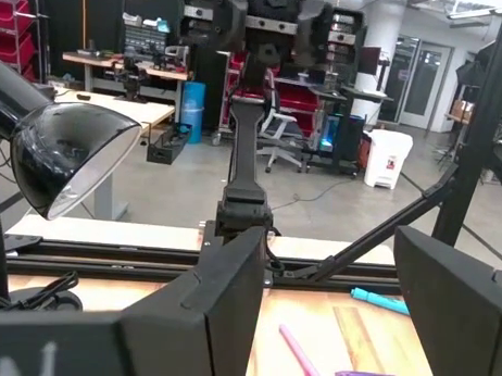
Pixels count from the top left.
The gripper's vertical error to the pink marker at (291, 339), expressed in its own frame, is thirty-two centimetres down.
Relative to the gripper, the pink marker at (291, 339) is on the left.
